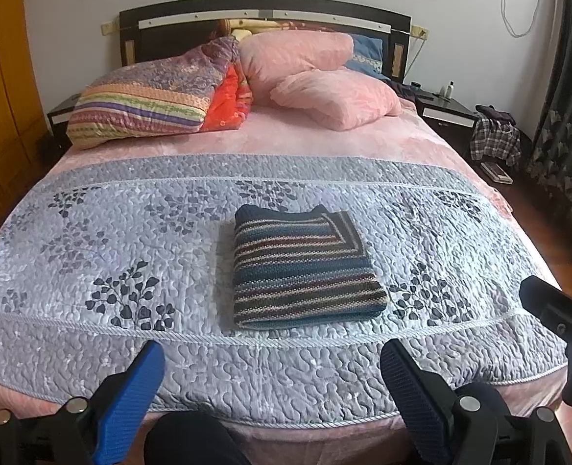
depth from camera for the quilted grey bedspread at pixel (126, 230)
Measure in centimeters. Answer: 63.5
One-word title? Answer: Bedroom
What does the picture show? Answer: A folded striped garment lies on a bed with a grey leaf-patterned quilt, with pillows behind it and black gripper parts in front.
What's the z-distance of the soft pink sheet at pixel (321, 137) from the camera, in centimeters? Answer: 107.7
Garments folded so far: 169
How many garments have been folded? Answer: 169 garments
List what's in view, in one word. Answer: Bed, pillows, headboard, bedspread, garment, nightstands, gripper
